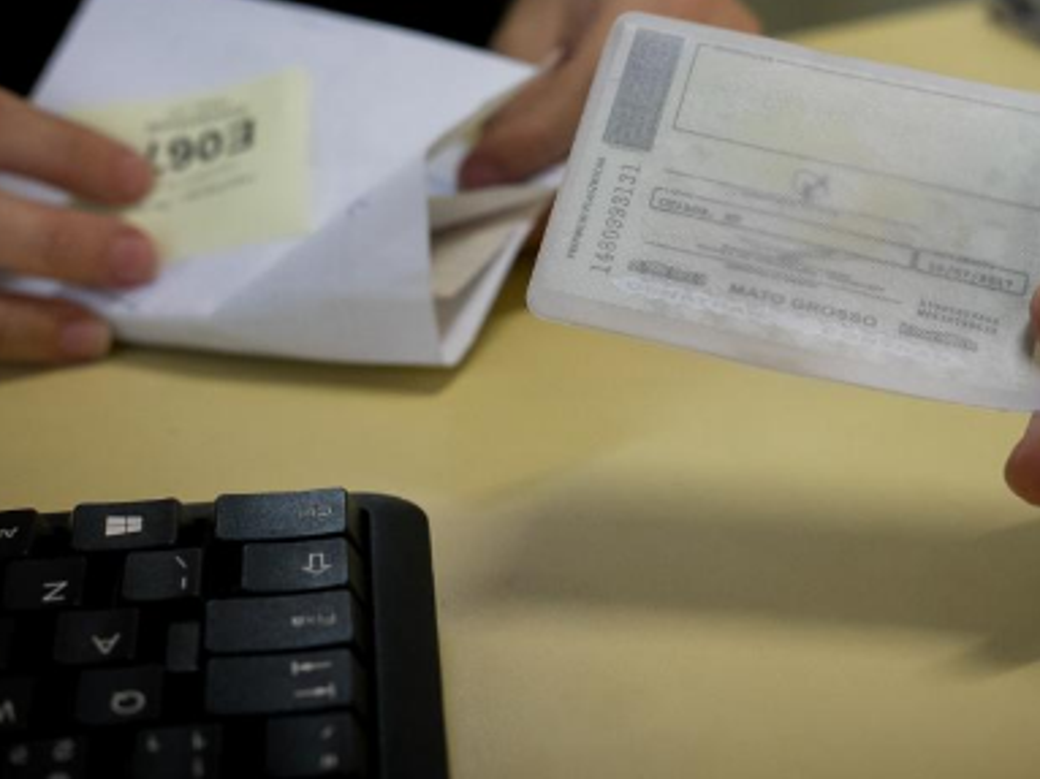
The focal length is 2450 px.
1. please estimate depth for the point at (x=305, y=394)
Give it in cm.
49.9
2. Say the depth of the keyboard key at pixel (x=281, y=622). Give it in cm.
40.6
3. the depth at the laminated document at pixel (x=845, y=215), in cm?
43.7
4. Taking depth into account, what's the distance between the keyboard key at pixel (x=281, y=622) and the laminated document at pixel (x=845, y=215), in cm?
12.1
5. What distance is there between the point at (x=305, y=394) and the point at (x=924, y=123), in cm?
14.3
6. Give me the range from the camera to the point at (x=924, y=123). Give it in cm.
44.5
